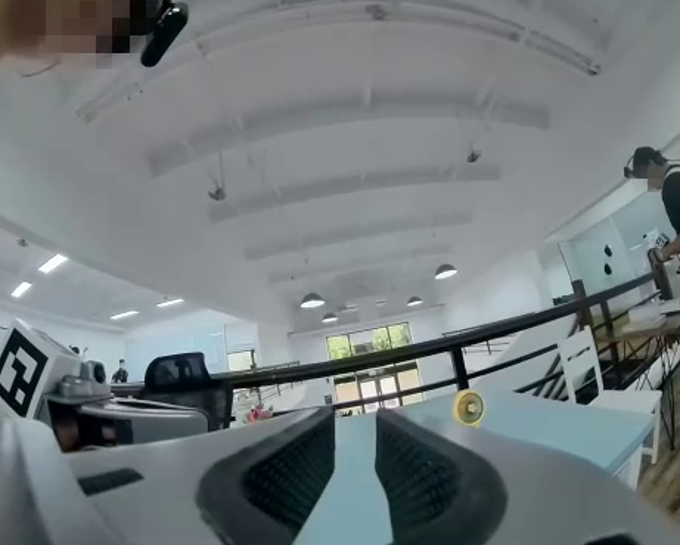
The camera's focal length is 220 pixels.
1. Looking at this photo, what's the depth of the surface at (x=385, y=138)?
2882 mm.
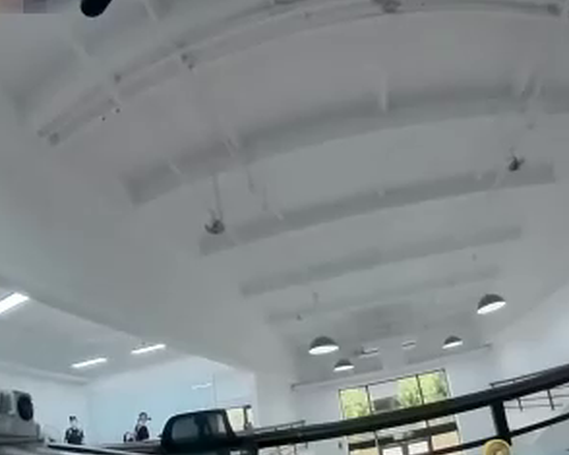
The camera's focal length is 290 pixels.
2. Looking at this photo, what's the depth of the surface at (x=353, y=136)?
2926 mm.
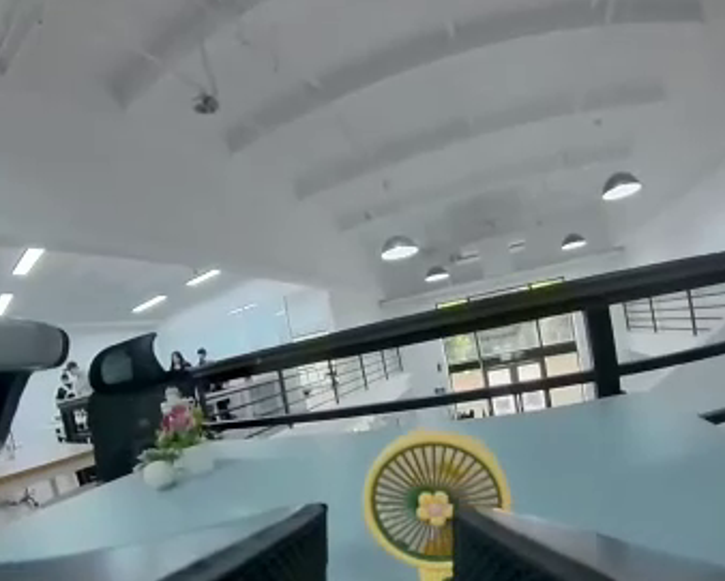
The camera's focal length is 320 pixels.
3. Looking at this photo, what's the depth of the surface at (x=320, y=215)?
5570 mm.
